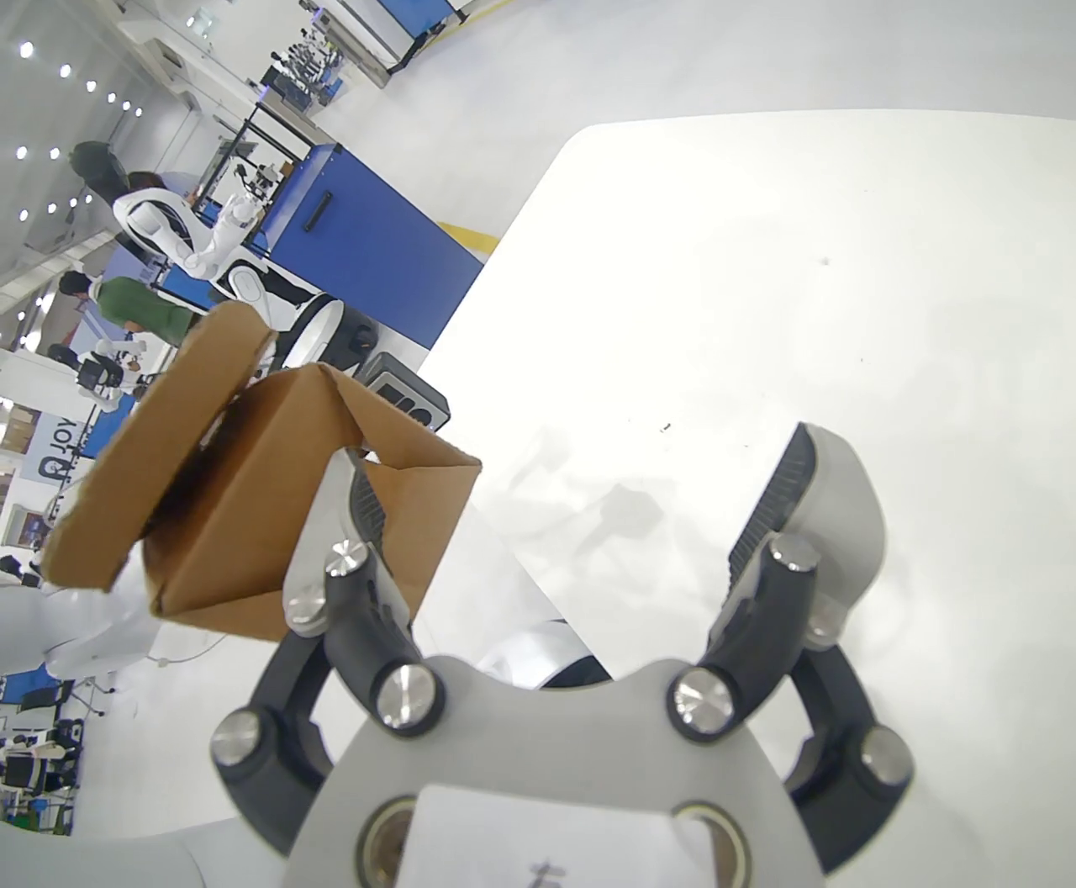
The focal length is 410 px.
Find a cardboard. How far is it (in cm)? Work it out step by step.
Position in the image: (218, 516)
Edges: (197, 625), (358, 384)
Span in pixels = √((358 − 197)² + (625 − 384)²) = 290 px
True span ≈ 7.9 cm
Depth = focal length × true span / span in pixels = 410 × 7.9 / 290 = 11.2 cm
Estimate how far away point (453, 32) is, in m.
4.134
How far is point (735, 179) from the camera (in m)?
0.455
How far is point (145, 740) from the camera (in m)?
2.700
